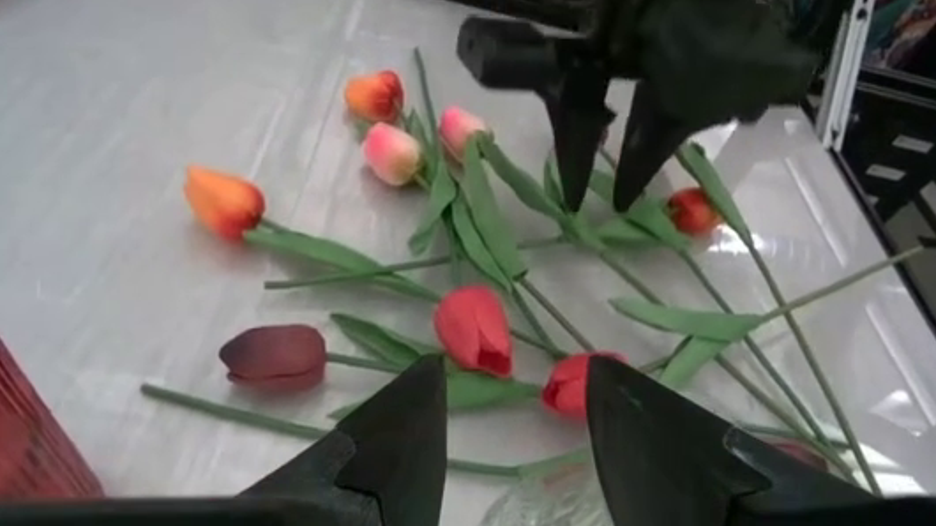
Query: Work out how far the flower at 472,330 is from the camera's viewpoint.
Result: 27.7 centimetres
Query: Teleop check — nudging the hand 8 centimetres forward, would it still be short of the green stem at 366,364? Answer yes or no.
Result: yes
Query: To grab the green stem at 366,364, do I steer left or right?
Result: left
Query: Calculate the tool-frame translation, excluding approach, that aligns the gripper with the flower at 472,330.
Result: 0.7 centimetres left, 6.0 centimetres down
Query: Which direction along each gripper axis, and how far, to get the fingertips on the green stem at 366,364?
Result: 6.0 centimetres left, 8.0 centimetres down, 15.9 centimetres forward
